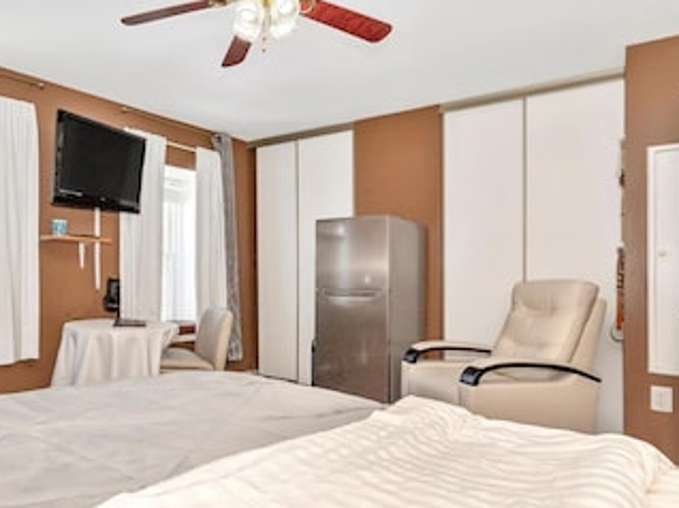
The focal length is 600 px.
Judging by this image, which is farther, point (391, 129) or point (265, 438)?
point (391, 129)

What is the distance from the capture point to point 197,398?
1958 millimetres

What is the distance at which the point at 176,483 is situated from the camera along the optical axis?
107 centimetres

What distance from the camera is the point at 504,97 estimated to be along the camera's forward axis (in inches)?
186

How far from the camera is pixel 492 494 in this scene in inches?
49.5

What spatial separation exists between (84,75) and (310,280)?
2.70 m

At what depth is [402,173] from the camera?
520 centimetres

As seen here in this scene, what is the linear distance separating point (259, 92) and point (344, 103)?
2.49ft

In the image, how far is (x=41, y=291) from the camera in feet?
12.7

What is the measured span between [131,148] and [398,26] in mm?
2118

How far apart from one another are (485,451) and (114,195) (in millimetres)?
3417

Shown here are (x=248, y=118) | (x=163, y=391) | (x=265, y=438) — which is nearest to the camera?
(x=265, y=438)

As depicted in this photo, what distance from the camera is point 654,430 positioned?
12.7 ft

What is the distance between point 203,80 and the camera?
4073 mm

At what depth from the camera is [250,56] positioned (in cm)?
375

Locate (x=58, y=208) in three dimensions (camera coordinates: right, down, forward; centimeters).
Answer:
(-202, -33, 397)

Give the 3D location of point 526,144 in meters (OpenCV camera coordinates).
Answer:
(1.26, -0.77, 4.67)

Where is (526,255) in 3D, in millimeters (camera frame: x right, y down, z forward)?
(1265, 18, 4669)

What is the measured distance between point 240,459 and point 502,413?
2325 mm

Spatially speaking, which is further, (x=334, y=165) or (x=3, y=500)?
(x=334, y=165)

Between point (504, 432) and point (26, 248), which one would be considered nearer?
point (504, 432)

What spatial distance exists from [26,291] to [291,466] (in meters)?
3.12

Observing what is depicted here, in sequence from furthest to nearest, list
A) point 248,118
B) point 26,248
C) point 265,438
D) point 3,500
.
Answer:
point 248,118 > point 26,248 > point 265,438 > point 3,500
